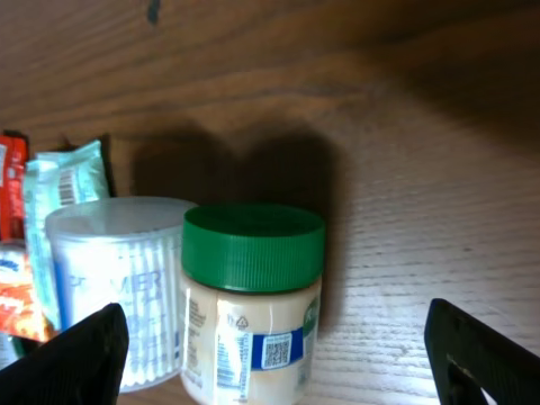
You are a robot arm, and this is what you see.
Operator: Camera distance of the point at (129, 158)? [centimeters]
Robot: I'd estimate 24.5 cm.
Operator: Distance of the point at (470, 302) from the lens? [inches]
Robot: The point at (470, 302) sits about 6.7 in away.
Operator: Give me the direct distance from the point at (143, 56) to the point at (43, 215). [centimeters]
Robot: I get 13.0 cm.
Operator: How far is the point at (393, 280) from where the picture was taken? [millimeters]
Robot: It's about 183 mm away.
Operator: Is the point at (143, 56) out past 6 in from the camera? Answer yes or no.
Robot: yes
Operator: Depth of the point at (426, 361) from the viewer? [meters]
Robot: 0.182 m, roughly.
